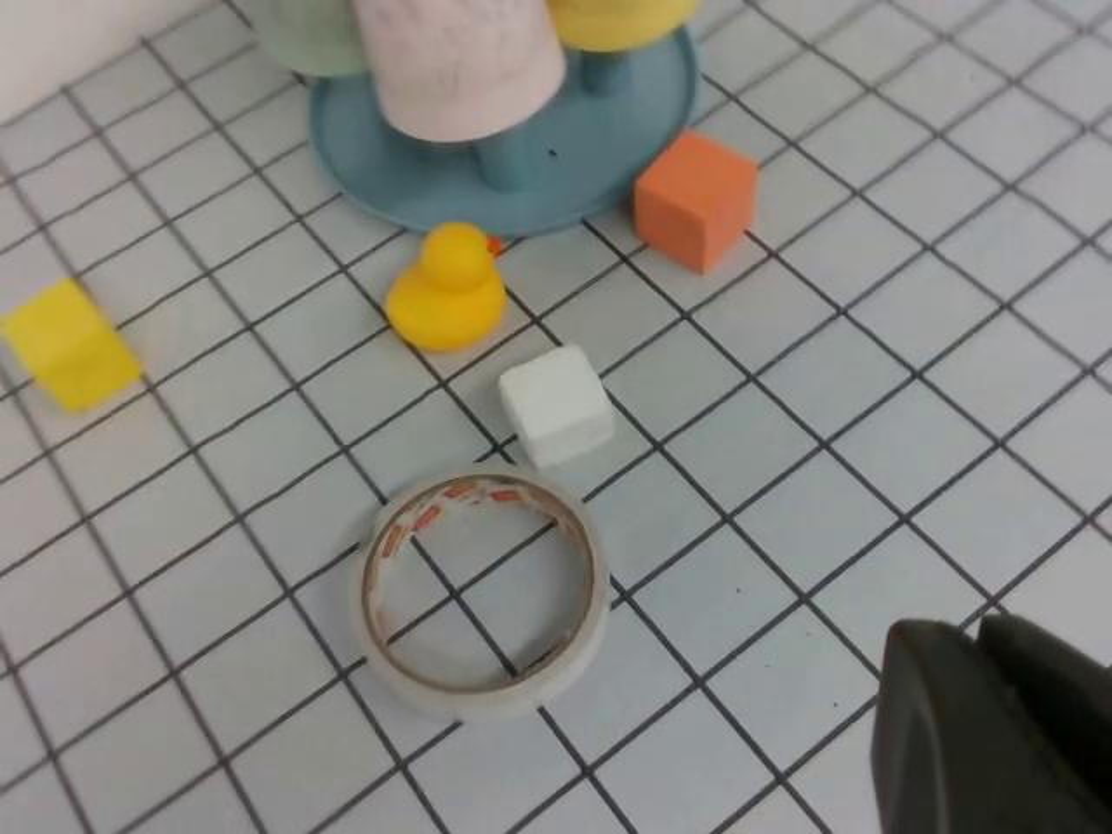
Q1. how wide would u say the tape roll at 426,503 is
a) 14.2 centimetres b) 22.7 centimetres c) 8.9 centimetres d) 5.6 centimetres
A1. c

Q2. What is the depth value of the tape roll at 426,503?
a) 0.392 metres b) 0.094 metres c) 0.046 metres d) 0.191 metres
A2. a

